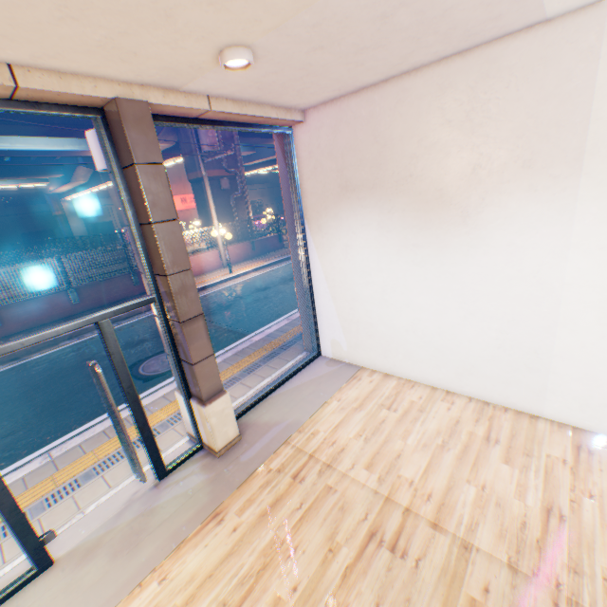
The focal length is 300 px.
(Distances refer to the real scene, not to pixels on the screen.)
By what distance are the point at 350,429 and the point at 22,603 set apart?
374cm

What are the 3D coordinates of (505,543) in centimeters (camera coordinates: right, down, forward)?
(184, 218, 275)

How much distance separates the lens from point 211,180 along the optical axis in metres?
17.0

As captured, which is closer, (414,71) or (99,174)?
(414,71)

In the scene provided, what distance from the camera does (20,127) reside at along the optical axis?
14.1m

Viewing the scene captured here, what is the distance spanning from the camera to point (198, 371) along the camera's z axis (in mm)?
3789

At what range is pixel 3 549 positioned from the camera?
10.9 feet

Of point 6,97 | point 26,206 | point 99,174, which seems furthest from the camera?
point 26,206

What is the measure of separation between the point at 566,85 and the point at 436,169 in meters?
1.31

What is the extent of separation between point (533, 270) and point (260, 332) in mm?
6328

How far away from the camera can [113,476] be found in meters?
4.07

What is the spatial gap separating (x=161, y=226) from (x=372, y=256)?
306 centimetres

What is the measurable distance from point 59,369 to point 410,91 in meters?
9.75

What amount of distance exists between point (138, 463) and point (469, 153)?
531cm

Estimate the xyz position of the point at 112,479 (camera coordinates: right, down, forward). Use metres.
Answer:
(-2.54, 2.33, 4.03)

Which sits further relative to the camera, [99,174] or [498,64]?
[99,174]

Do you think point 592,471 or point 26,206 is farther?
point 26,206

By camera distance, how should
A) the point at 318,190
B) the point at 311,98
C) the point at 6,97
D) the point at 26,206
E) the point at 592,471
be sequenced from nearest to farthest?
1. the point at 6,97
2. the point at 592,471
3. the point at 311,98
4. the point at 318,190
5. the point at 26,206

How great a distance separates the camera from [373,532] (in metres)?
2.99

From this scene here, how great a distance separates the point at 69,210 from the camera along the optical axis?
3656cm

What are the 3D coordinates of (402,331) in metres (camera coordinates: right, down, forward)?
(1.62, 0.46, 4.95)

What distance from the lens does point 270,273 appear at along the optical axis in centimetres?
1490

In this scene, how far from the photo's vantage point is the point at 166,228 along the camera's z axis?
328 centimetres
